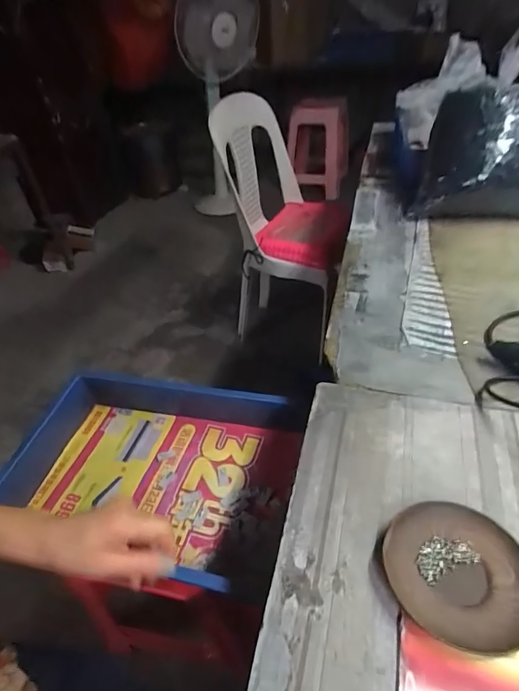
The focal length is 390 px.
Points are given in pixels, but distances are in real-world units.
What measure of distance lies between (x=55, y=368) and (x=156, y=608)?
120.8cm

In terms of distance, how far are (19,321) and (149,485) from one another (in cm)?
163.9

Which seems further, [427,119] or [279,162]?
[279,162]

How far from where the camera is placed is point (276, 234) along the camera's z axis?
4.776ft

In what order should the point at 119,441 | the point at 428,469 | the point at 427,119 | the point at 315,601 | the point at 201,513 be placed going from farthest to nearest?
the point at 427,119
the point at 119,441
the point at 201,513
the point at 428,469
the point at 315,601

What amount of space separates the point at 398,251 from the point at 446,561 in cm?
56.5

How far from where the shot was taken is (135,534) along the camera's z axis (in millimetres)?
326

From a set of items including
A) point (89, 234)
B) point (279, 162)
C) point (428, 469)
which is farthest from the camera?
point (89, 234)

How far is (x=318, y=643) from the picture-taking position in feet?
0.91

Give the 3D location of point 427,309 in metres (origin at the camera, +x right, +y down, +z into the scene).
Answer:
(0.251, -0.049, 0.611)

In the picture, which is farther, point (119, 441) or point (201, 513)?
point (119, 441)

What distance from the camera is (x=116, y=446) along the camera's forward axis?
0.63 m

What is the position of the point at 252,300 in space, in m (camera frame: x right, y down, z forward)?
(-0.036, -0.175, 1.688)

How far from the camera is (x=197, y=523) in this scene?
1.709 ft

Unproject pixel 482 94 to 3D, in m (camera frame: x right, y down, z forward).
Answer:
(0.399, -0.444, 0.786)

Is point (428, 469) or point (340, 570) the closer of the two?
point (340, 570)

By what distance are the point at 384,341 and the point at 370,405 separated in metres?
0.13

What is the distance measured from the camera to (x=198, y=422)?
66.2cm

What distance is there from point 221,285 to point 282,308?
0.33 meters

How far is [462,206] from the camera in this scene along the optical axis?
80.9 centimetres

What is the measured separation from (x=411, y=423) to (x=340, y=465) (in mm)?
103

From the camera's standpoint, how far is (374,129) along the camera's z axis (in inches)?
53.60

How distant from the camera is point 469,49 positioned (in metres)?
1.09
